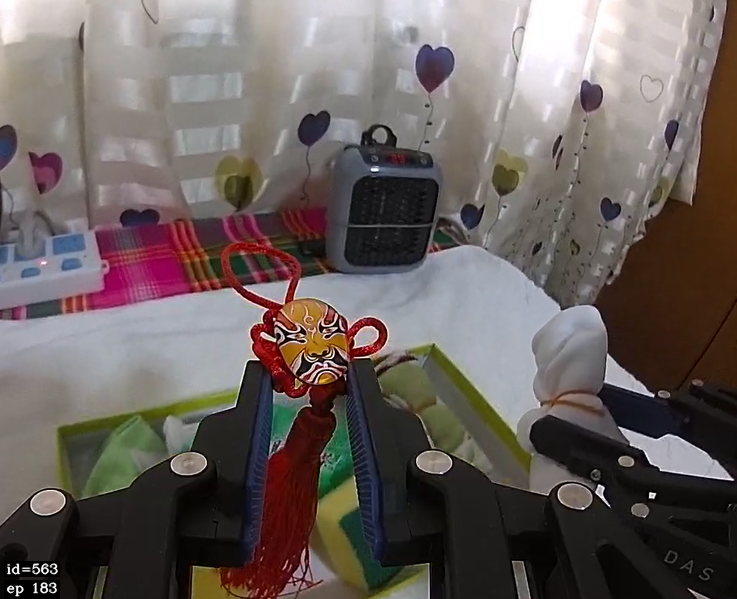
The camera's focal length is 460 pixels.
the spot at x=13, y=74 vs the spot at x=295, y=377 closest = the spot at x=295, y=377
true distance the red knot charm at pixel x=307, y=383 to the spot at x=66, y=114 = 41.1 centimeters
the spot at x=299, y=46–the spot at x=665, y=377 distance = 109.7 centimeters
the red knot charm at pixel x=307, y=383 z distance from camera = 11.8 centimeters
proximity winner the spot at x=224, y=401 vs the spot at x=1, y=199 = the spot at x=224, y=401
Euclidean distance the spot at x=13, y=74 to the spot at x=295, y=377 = 41.5 centimeters
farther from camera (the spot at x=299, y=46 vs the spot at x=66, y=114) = the spot at x=299, y=46
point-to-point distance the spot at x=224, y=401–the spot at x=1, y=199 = 30.9 centimeters
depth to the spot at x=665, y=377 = 98.3 centimeters
